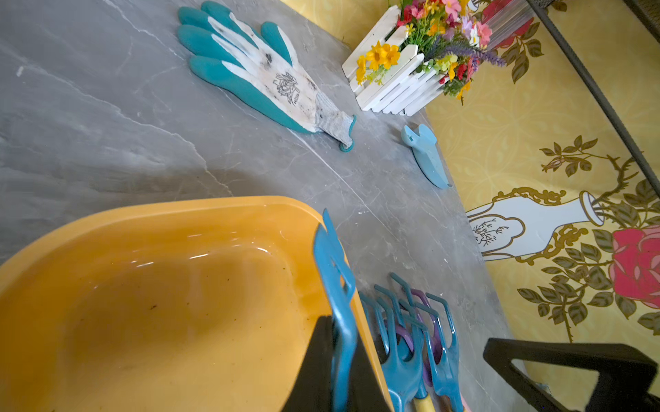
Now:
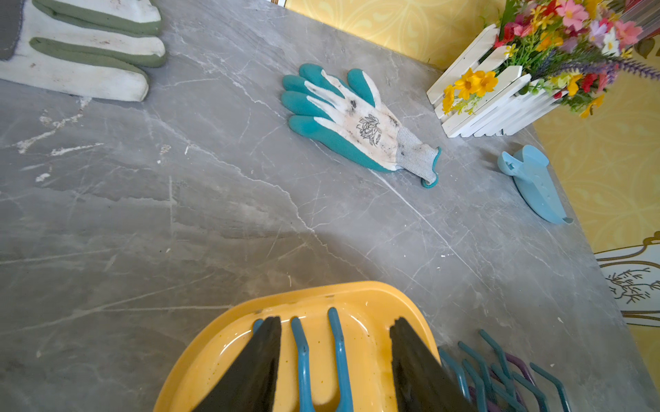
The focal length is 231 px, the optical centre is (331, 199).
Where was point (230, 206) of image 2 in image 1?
[105, 153]
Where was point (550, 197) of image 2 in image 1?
[438, 168]
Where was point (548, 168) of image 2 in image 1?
[436, 145]
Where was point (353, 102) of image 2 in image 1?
[268, 56]
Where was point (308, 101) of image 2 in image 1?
[213, 41]
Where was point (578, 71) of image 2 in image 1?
[455, 56]
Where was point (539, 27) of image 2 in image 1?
[429, 11]
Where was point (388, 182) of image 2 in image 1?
[308, 144]
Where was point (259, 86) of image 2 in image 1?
[145, 13]
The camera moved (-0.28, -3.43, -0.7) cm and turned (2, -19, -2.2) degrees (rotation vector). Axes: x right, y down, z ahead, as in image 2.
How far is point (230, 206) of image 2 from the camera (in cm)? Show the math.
In image 1: (105, 153)
Lens distortion: small
Without the rotation = (105, 153) rotated by (-2, 19, 2.2) degrees = (223, 165)
Parallax in y = 165 - 206 = -41 px
Pixels from centre = 165 - 199 = -34 px
Depth = (focal length * move down - pixels from centre * move ahead) / parallax = (231 * (-3.43) - (-34) * (-0.7)) / (-41) = (-792.33 - 23.8) / (-41) = -816.13 / (-41) = 19.9 cm
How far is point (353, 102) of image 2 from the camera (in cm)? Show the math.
In image 1: (268, 56)
Lens distortion: small, but non-square pixels can throw off triangulation
Depth by eye ~ 29.4 cm
